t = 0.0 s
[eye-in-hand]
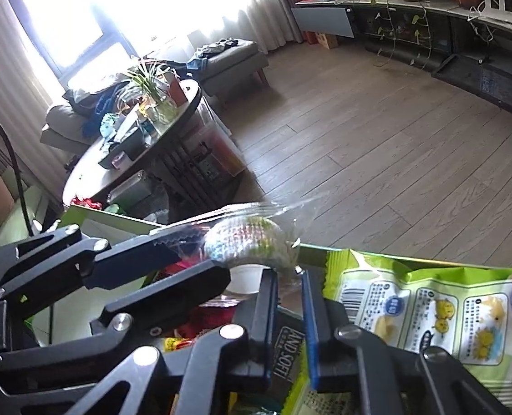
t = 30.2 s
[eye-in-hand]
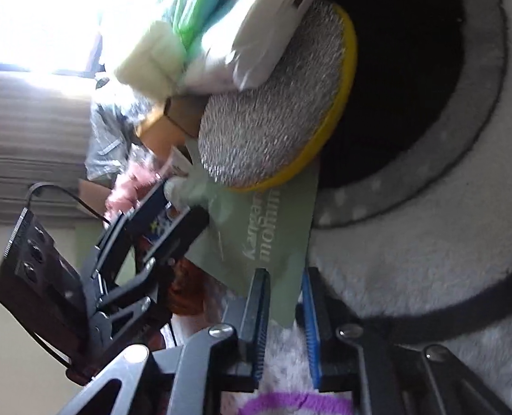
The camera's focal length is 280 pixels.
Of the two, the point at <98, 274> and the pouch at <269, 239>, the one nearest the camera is the pouch at <269, 239>.
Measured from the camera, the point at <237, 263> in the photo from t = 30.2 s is 154 millimeters away.
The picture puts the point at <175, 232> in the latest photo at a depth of 160 millimeters.
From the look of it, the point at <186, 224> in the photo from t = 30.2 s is 163 millimeters from the camera.
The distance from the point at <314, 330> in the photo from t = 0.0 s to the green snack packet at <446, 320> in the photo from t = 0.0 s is 49 millimeters.
